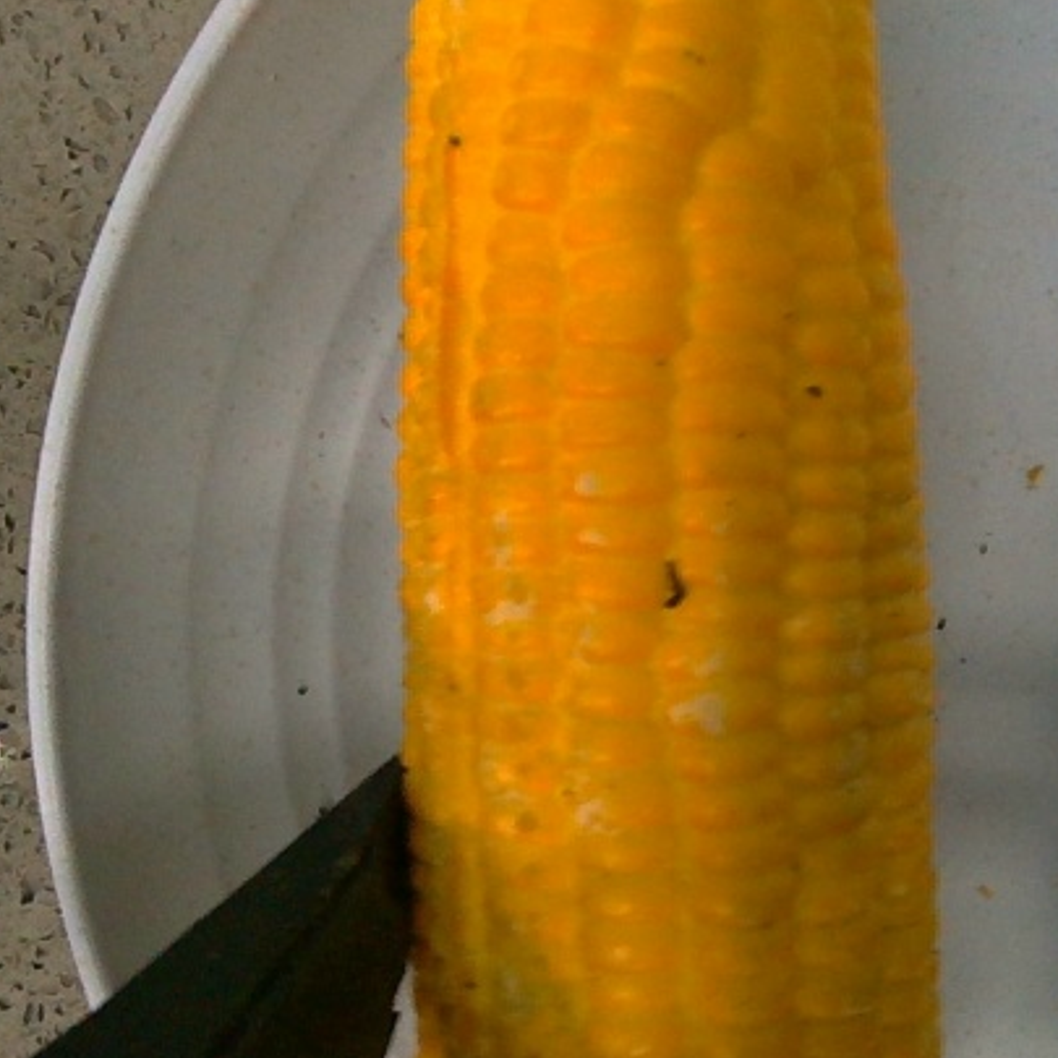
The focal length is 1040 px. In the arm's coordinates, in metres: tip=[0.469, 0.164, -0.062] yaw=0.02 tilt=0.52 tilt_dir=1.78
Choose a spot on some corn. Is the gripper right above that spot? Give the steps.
Corn: pixel (662, 560)
Spot straight below the gripper: (756, 779)
Offset right in the picture ≈ -0.007 m
Offset up in the picture ≈ 0.021 m
Picture right, in the arm's axes = (cos(yaw), sin(yaw)) = (cos(0.02), sin(0.02)) = (1.000, 0.020)
Picture up, in the arm's axes = (-sin(yaw), cos(yaw)) = (-0.020, 1.000)
Move = offset right · picture right + offset up · picture up = -0.007 · (1.000, 0.020) + 0.021 · (-0.020, 1.000) = (-0.007, 0.021) m
Target = tip + move = (0.469, 0.164) + (-0.007, 0.021) = (0.462, 0.185) m
Distance to move = √((-0.007)² + 0.021²) = 0.022 m
Lined up (within 0.02 m)? 0.022 ≥ 0.02, so no
